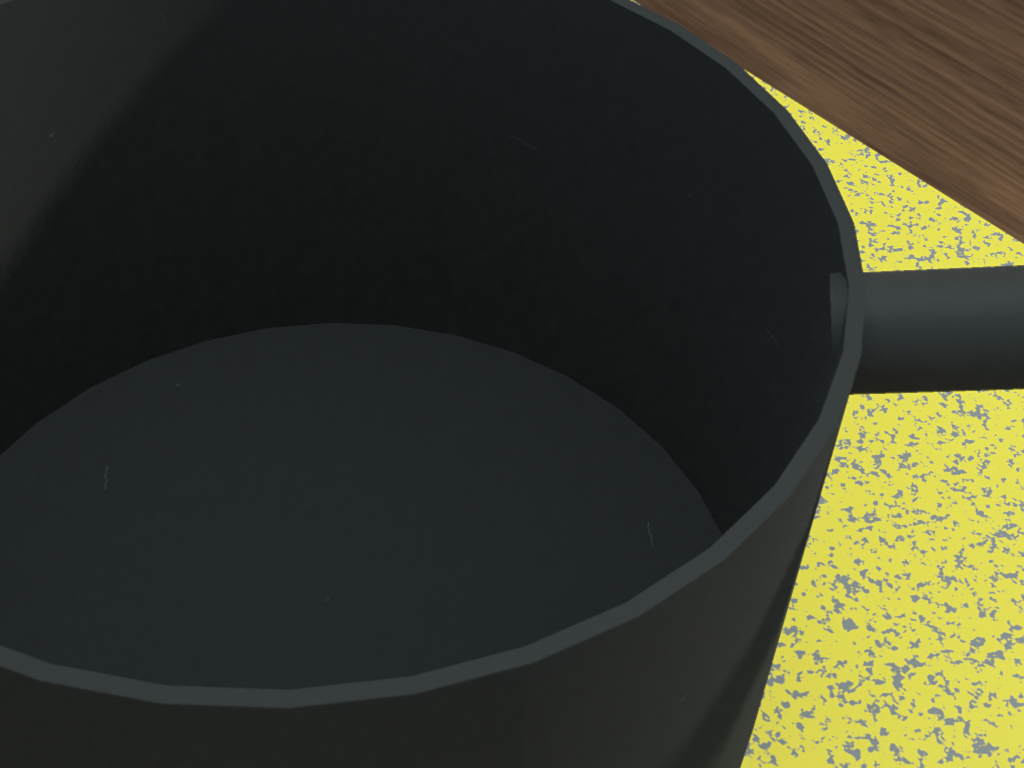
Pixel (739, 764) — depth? 35.0 centimeters.
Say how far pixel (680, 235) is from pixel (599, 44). 4.6 centimeters.
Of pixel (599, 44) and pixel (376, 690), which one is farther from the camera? Pixel (599, 44).
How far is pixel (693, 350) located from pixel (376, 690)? 17.4 centimeters.
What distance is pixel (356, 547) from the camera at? 39.8 centimeters.
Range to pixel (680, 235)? 38.1 centimeters.
